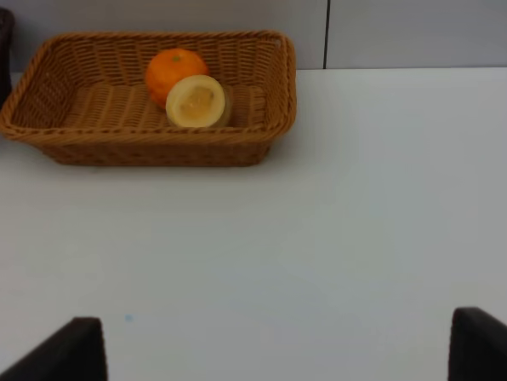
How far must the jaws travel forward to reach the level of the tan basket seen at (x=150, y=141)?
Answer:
361 mm
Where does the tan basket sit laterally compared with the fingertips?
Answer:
left: 104 mm
